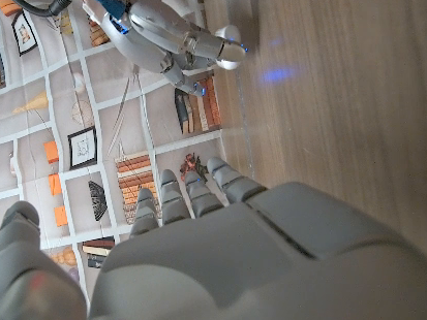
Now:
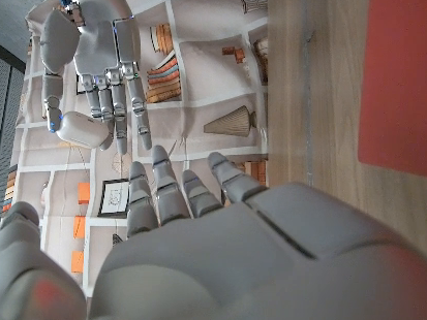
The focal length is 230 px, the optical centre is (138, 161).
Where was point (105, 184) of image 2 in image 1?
[70, 138]
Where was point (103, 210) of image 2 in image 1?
[74, 162]
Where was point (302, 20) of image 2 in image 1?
out of view
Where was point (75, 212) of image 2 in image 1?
[48, 171]
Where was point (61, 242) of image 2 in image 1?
[41, 203]
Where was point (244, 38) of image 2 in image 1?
out of view
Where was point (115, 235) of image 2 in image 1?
[91, 182]
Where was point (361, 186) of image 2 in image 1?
[260, 41]
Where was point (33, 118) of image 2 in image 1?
out of view
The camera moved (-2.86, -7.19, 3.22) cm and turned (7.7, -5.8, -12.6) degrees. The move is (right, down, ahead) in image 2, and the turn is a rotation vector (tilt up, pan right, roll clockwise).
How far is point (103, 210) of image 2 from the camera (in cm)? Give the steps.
In image 1: (74, 162)
Lens distortion: small, but non-square pixels can throw off triangulation
Depth ~ 69.5 cm
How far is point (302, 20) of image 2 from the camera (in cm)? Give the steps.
In image 1: out of view, so can't triangulate
Depth ~ 36.5 cm
